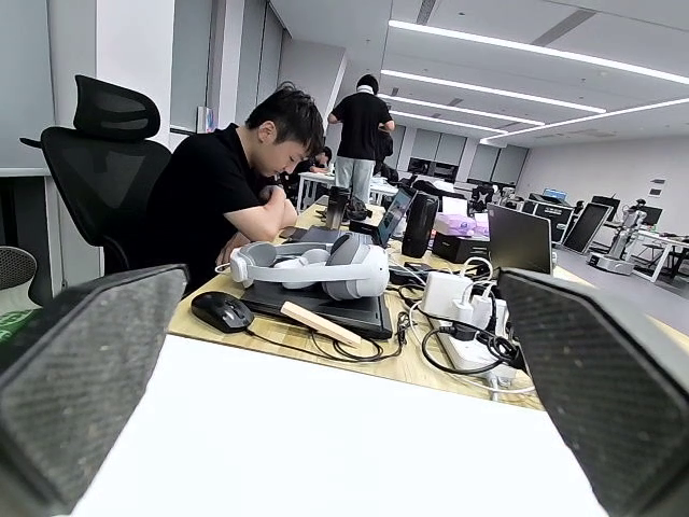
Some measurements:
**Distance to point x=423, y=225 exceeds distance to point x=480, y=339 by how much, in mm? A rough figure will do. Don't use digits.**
Five hundred forty-eight millimetres.

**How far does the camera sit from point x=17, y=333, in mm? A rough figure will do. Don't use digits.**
Fifty-one millimetres.

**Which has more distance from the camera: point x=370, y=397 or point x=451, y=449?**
Point x=370, y=397.

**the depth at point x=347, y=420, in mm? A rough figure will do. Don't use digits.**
Three hundred seventy-four millimetres.

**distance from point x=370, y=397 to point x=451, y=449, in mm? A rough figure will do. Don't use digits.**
One hundred eight millimetres.

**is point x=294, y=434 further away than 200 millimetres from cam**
Yes.

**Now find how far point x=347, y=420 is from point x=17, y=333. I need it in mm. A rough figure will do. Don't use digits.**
Three hundred sixty-eight millimetres.

